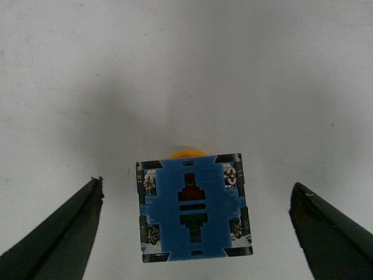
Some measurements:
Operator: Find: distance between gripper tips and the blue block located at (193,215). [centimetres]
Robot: 1.9 centimetres.
